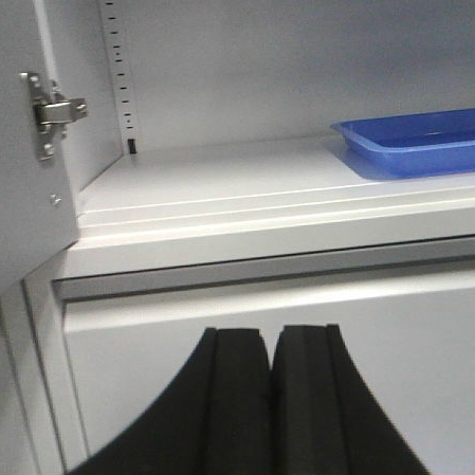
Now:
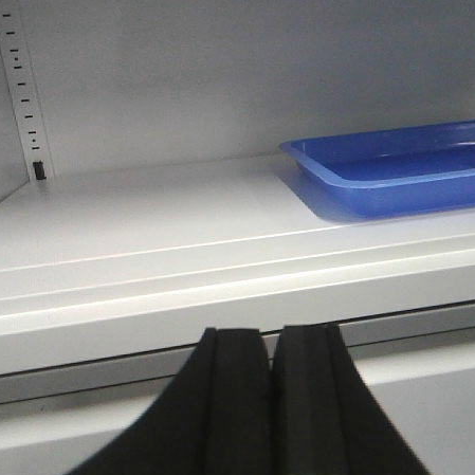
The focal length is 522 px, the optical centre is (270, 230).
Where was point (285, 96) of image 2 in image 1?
[336, 85]
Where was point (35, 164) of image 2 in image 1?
[129, 141]
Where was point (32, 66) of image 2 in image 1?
[129, 60]
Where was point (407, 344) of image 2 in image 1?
[425, 267]
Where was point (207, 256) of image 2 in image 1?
[276, 200]
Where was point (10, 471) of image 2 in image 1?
[141, 339]
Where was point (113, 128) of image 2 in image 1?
[192, 111]
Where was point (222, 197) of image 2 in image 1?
[284, 165]
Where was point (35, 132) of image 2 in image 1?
[129, 115]
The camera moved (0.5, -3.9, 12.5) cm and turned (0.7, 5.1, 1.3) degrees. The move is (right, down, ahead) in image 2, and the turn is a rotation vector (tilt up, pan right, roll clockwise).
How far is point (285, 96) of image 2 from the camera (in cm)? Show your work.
Match in image 1: (336, 85)
Lens distortion: small
With the camera's turn undone = (336, 85) rotated by (-0.7, -5.1, -1.3) degrees = (286, 92)
Shift in y = 92 − 96 = -4 px, too small to triangulate
Estimated depth ≈ 72.1 cm
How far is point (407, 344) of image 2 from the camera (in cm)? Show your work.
Match in image 1: (425, 267)
Lens distortion: small
With the camera's turn undone = (425, 267) rotated by (-0.7, -5.1, -1.3) degrees = (377, 270)
Shift in y = 270 − 344 = -74 px
Pixels from centre = 270 − 230 = 40 px
Depth = (focal length × move down − pixels from centre × move ahead) / shift = (522 × (-3.9) − 40 × 12.5) / (-74) = (-2035.8 − 500) / (-74) = -2535.8 / (-74) = 34.3 cm
